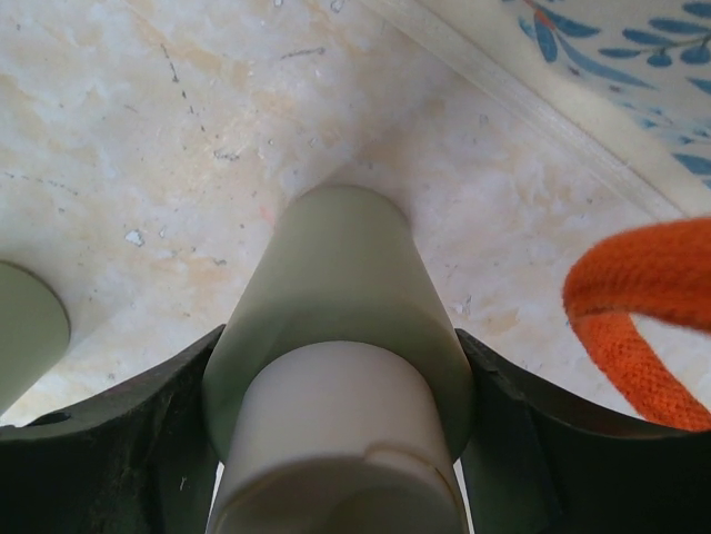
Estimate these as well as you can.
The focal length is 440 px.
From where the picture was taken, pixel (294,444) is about 2.8 inches away.
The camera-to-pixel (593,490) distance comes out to 2.4 inches.
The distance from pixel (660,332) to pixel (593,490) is 9.1 inches.
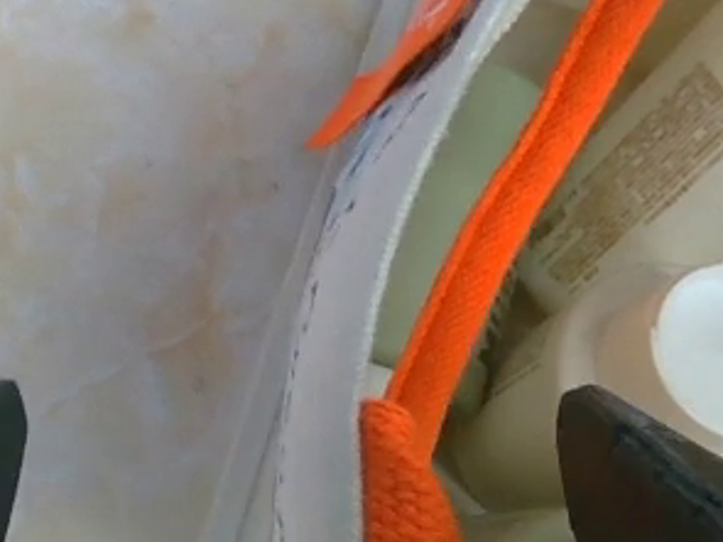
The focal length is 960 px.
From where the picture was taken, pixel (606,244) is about 13.8 inches away.
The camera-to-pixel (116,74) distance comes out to 15.0 inches.
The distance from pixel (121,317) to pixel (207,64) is 4.5 inches.
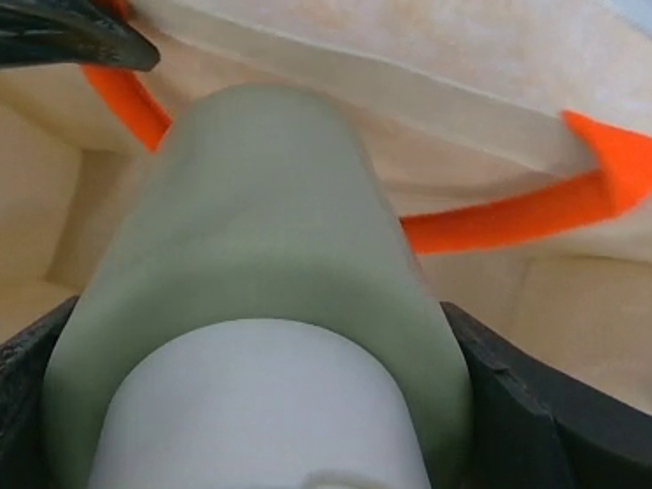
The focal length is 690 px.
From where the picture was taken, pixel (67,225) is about 14.8 inches away.
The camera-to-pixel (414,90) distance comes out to 8.2 inches.
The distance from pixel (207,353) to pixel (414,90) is 5.5 inches.
